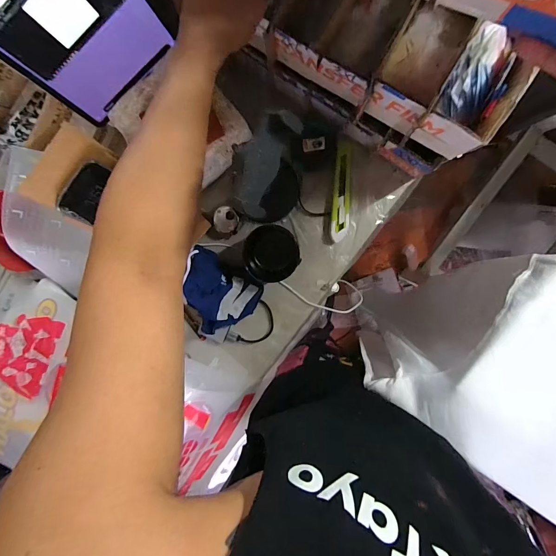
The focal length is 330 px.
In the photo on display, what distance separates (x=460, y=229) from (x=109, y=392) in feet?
3.76

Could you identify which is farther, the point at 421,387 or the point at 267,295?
the point at 267,295

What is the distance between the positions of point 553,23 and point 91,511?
1.234 ft

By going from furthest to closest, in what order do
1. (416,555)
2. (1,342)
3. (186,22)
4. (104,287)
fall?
(1,342)
(186,22)
(104,287)
(416,555)

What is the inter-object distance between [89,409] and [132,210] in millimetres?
154

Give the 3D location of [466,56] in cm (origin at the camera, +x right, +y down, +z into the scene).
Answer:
(20.0, -23.7, 35.5)

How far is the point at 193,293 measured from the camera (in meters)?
0.52

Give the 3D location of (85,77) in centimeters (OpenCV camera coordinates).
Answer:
(-23.6, -24.5, 38.8)

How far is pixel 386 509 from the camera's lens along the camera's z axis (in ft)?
0.74

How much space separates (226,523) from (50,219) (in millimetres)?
509

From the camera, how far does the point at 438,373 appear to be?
46.9 centimetres

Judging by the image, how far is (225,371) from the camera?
0.59m

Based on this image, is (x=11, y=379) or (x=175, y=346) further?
(x=11, y=379)

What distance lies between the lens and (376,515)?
8.64 inches

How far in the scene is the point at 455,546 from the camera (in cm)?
22.5

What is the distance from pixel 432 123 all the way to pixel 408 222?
36.98 inches

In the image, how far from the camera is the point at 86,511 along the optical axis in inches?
5.95

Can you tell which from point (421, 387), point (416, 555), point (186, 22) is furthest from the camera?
point (421, 387)

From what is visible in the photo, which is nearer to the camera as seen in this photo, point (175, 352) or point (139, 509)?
point (139, 509)

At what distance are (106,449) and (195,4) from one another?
0.35m

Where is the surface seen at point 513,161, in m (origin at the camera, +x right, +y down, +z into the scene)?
(0.723, -0.358, 1.036)

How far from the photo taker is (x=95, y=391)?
0.20 meters

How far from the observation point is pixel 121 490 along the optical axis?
16.4 centimetres
